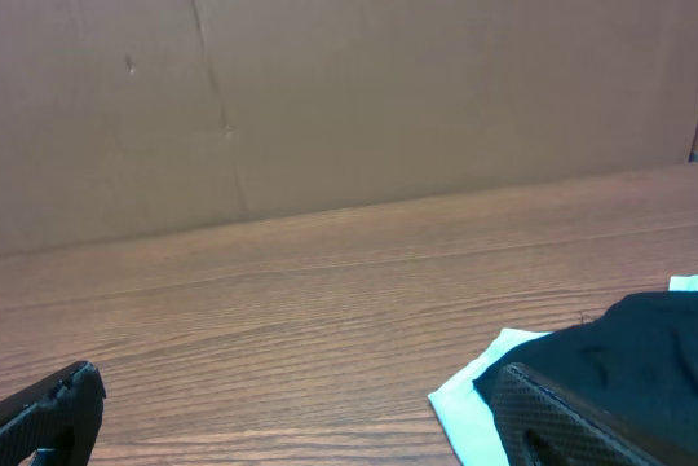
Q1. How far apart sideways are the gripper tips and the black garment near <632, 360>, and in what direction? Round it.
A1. right 24 cm

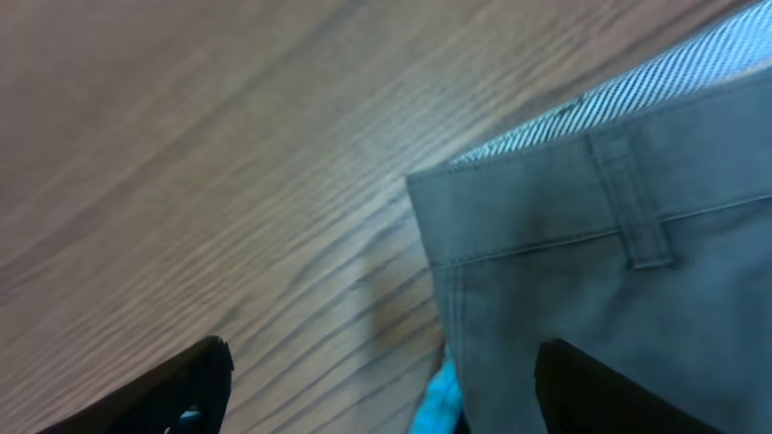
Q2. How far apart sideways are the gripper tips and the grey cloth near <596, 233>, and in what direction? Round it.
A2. right 7 cm

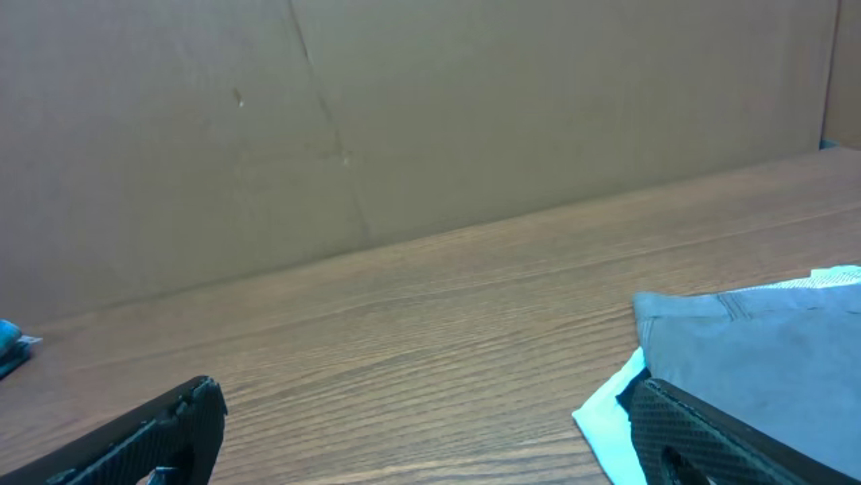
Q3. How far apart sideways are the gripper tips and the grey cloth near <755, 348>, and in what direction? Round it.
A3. right 24 cm

